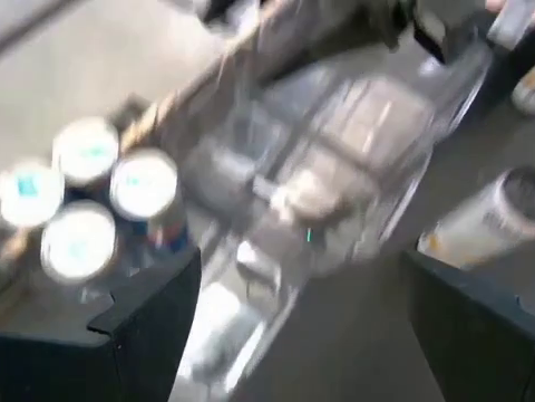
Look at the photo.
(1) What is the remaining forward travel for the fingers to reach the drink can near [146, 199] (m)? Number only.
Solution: 0.177
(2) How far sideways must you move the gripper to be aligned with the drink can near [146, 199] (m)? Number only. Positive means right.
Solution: -0.108
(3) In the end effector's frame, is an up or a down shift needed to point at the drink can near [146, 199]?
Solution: down
